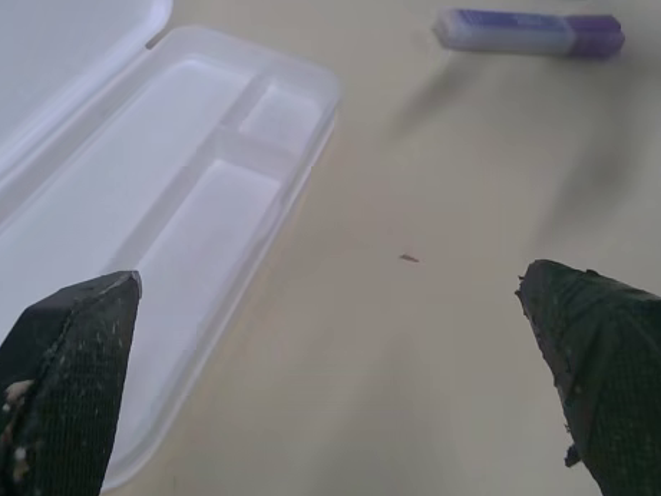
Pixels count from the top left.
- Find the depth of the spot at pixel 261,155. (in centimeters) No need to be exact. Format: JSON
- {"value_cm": 24}
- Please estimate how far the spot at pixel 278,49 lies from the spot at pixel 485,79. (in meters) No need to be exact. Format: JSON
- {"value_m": 0.11}
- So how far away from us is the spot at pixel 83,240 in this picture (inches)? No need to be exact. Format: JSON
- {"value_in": 8}
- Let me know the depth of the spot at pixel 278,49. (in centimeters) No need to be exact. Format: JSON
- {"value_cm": 30}
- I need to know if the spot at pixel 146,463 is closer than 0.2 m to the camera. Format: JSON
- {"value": true}
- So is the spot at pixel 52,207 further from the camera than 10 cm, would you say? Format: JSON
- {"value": true}
